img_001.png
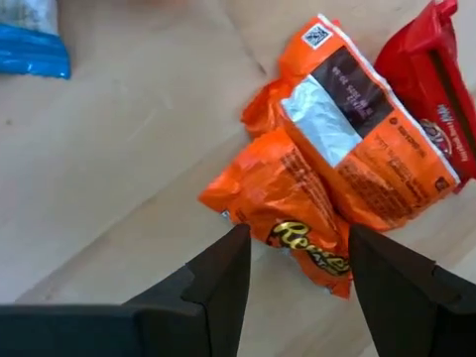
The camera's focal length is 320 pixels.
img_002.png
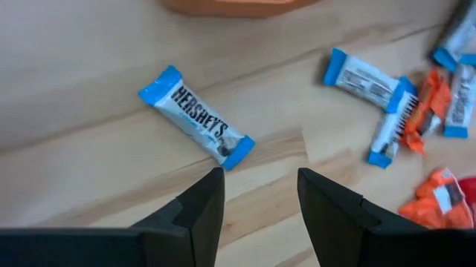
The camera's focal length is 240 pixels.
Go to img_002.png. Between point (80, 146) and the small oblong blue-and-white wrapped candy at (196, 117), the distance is 0.088 m.
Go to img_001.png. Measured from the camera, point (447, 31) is 0.102 m away.
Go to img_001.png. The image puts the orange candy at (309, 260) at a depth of 0.112 m.
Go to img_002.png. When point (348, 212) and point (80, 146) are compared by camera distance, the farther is point (80, 146).
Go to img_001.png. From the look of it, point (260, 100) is 0.116 m from the camera.
